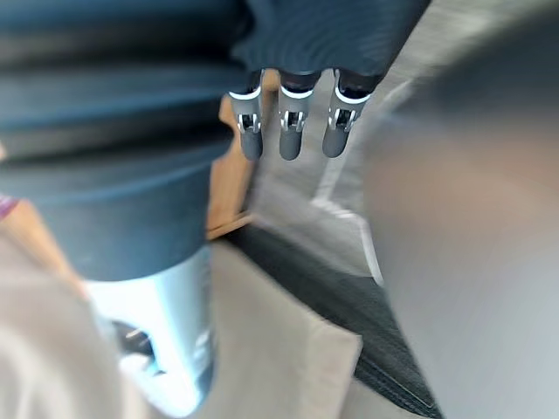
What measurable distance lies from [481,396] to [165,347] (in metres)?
0.136

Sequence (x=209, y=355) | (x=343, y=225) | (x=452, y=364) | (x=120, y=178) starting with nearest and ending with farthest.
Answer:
(x=120, y=178) → (x=209, y=355) → (x=452, y=364) → (x=343, y=225)

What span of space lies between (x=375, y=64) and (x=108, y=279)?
0.297ft

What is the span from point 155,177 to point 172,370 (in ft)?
0.227

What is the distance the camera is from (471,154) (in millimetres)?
151

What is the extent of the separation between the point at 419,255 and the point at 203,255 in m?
0.131

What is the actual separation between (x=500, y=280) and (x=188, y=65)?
14.6cm

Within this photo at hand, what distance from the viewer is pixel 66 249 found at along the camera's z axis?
66 mm

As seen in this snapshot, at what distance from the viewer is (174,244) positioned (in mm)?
72

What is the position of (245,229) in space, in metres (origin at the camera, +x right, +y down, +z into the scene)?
(-0.079, 0.028, 0.781)

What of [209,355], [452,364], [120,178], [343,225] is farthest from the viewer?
[343,225]

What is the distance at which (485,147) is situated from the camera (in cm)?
14.6

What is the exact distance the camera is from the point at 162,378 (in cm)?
9.1

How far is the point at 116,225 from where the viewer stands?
6.1 cm

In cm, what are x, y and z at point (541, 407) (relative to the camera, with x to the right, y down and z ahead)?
(10.1, 7.1, 9.5)

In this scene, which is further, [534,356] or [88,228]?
[534,356]

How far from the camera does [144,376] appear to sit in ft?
0.296

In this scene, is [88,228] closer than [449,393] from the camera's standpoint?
Yes

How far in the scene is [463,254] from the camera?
0.134 m

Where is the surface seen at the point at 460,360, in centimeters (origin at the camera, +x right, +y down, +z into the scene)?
(8.9, 6.7, 12.5)

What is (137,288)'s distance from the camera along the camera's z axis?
0.074m

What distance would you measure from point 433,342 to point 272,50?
0.154 meters

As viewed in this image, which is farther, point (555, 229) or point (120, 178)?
point (555, 229)
